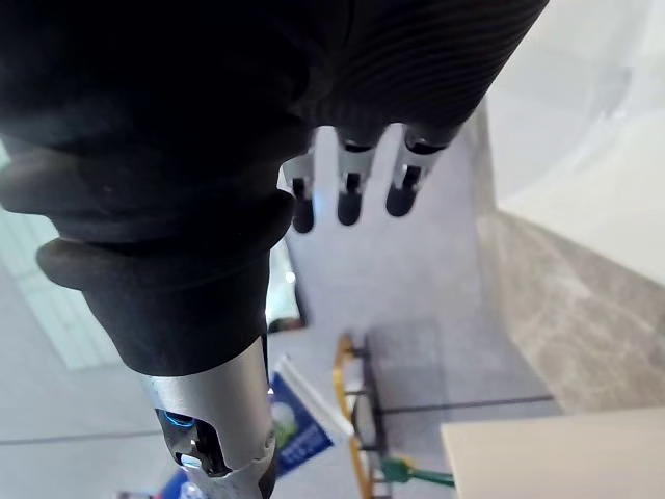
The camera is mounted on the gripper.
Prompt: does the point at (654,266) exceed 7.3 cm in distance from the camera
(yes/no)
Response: Yes.

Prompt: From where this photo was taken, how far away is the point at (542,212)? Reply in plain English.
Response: I'd say 29.2 cm.

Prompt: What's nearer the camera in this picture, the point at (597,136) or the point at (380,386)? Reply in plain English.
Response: The point at (597,136) is nearer the lens.

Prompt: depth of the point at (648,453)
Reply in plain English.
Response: 13.3 cm, roughly.

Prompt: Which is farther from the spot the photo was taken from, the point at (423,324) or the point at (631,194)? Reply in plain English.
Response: I think the point at (423,324).

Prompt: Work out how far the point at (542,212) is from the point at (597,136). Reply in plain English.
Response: Around 7.5 cm.

